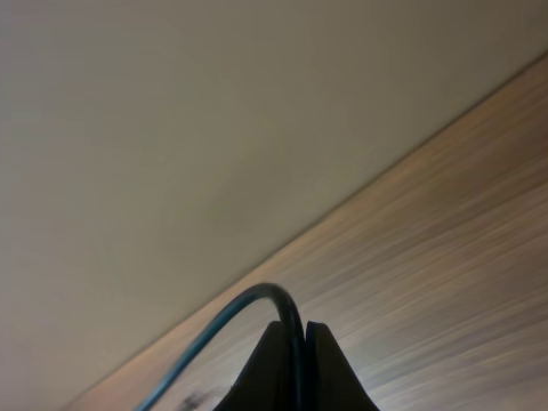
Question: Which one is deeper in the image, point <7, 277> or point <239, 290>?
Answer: point <239, 290>

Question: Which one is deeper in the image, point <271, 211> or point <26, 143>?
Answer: point <271, 211>

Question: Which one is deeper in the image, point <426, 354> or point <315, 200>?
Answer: point <315, 200>

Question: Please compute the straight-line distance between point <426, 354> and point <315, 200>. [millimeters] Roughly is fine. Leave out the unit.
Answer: 236

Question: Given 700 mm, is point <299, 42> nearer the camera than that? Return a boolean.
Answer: true

